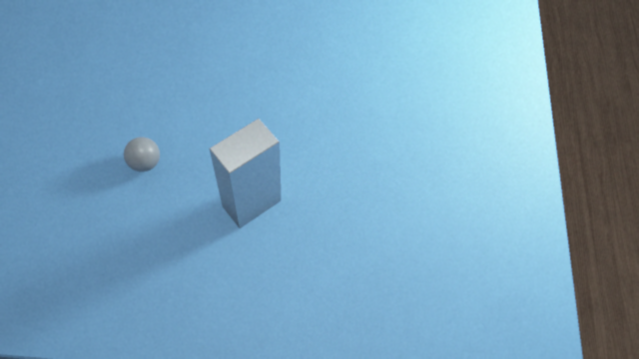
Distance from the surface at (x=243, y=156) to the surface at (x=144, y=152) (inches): 6
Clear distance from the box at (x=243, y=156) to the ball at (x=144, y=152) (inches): 3
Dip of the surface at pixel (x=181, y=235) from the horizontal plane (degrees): 0
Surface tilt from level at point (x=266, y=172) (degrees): 90
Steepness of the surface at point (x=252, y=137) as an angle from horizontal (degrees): 0
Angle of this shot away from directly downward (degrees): 28
